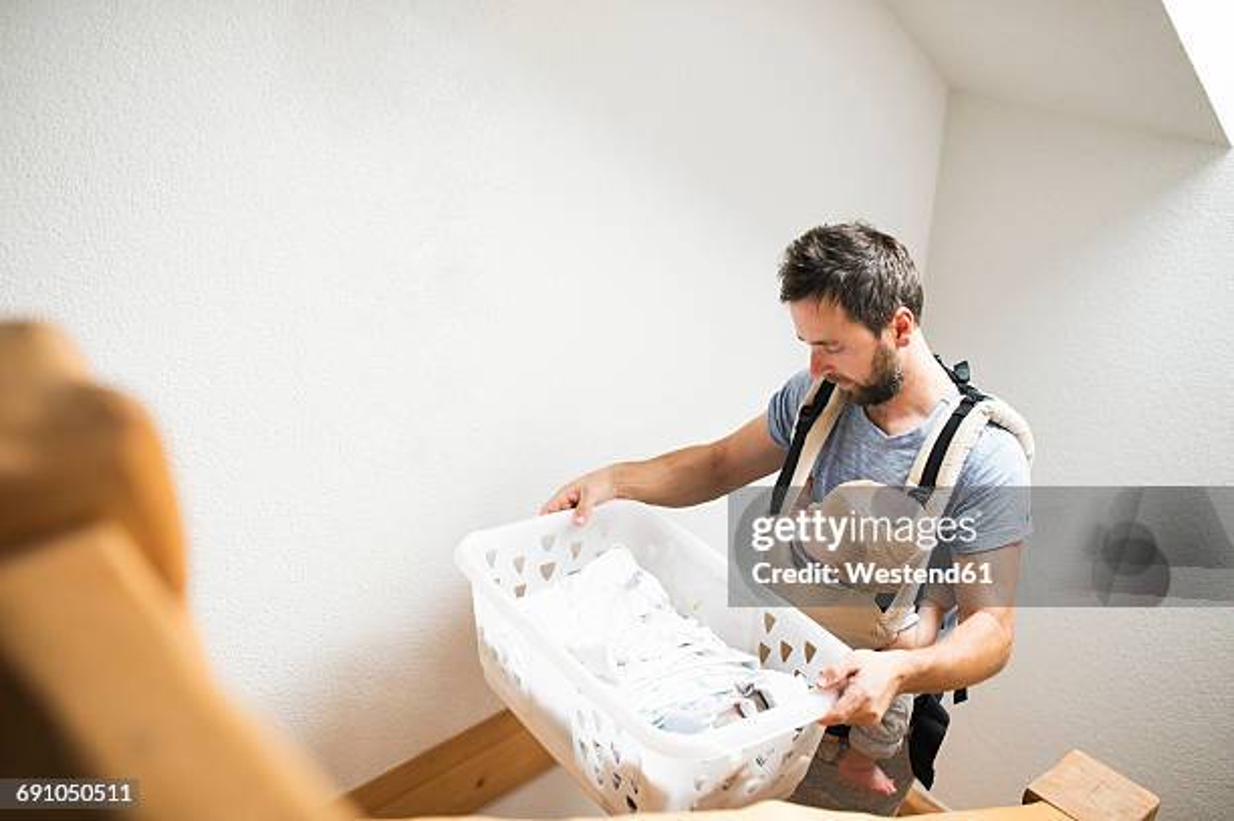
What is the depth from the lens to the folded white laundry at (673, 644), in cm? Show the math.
Opposite edges: (524, 599), (812, 691)
Real size parallel to the image plane ~ 37.3 cm
Size in the image = sqrt((812 - 524)**2 + (691 - 599)**2) = 302 px
Focal length ~ 970 px
Depth = focal length * real size / size in the image = 970 * 37.3 / 302 = 119.8 cm
